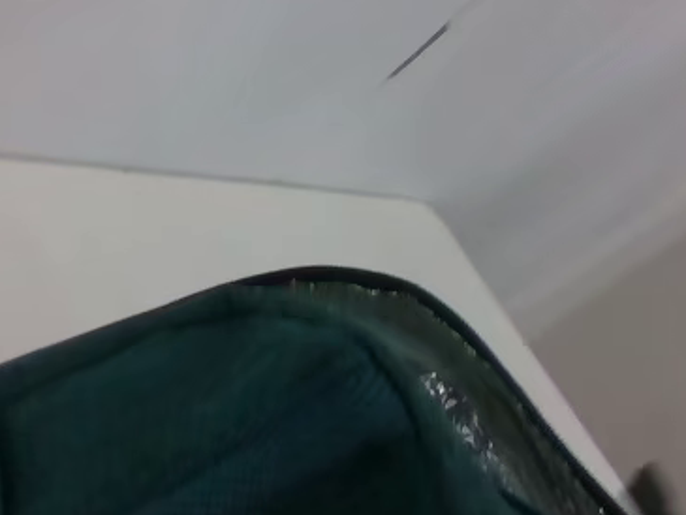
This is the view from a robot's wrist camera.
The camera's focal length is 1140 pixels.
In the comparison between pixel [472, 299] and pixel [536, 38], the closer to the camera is pixel [536, 38].
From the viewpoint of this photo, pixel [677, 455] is 1746 mm away.
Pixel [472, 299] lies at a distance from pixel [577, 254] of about 593 mm.
